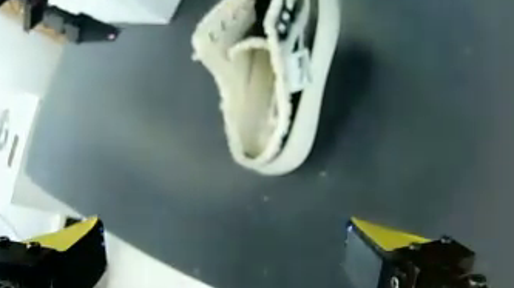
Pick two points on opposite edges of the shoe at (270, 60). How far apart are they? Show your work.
Real size ≈ 14.0 cm
Endpoints: (191, 42), (328, 73)
Size in pixels = √((328 - 191)² + (73 - 42)²) = 140 px
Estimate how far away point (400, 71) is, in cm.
28.2
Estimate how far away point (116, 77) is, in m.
0.556
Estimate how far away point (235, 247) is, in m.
0.320
